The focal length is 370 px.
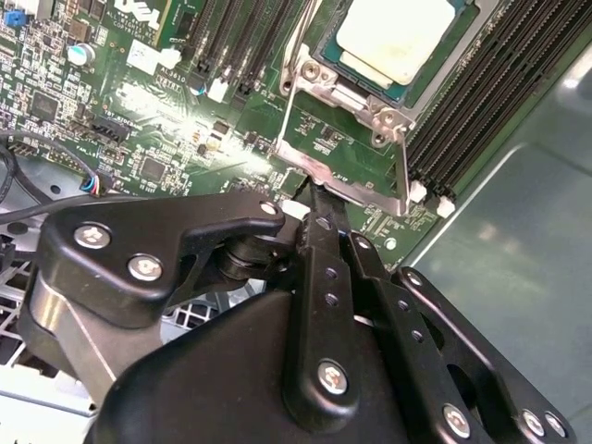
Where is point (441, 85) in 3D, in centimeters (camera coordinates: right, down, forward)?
(7.4, -6.8, 18.3)

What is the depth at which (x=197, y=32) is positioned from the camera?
16.3 centimetres

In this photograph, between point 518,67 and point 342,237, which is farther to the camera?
point 518,67

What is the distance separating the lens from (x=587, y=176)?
153mm

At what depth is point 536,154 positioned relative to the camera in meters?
0.182

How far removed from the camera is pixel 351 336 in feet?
0.244

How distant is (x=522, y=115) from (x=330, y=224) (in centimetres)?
13.7

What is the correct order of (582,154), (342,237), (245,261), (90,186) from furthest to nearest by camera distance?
(90,186), (582,154), (342,237), (245,261)

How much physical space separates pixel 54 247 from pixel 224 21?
13.7 centimetres

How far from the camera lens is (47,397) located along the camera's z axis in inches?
6.79

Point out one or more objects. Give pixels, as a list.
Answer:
- cpu cover [351, 190]

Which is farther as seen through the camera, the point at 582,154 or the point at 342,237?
the point at 582,154

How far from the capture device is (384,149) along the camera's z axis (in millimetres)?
200

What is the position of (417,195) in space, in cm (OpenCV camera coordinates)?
(6.6, -1.3, 19.5)

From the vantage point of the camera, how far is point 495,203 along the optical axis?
0.633 ft

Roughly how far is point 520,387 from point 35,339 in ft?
0.364

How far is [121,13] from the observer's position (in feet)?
0.532

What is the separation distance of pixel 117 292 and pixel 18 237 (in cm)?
21.1
